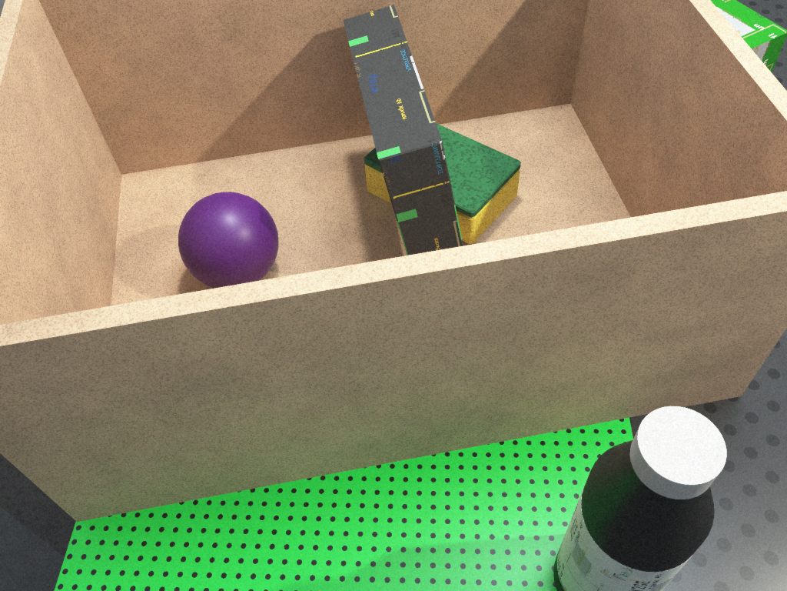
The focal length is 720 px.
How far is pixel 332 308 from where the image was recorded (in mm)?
298

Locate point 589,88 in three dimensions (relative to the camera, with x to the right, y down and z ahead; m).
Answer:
(0.154, -0.163, 0.564)

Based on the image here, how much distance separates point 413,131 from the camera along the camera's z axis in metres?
0.406

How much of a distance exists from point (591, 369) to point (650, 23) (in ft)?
0.745

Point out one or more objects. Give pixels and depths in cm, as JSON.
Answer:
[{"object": "box", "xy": [403, 132], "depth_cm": 40.7}]

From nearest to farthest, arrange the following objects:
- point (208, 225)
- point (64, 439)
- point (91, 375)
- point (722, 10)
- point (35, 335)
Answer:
point (35, 335)
point (91, 375)
point (64, 439)
point (208, 225)
point (722, 10)

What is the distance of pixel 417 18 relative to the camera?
1.714ft

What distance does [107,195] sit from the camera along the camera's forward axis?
537 mm

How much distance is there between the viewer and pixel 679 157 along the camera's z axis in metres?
0.441

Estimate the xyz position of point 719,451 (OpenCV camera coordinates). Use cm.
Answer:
(11.3, 5.4, 25.0)

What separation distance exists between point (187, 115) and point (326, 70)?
113 millimetres

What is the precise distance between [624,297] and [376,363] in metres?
0.119

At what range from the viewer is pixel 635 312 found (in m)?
0.341

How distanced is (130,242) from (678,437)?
422 millimetres

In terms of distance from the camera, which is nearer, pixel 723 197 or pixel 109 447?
pixel 109 447

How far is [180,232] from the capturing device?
472 mm

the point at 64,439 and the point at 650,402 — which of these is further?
the point at 650,402

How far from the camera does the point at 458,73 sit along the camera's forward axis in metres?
0.566
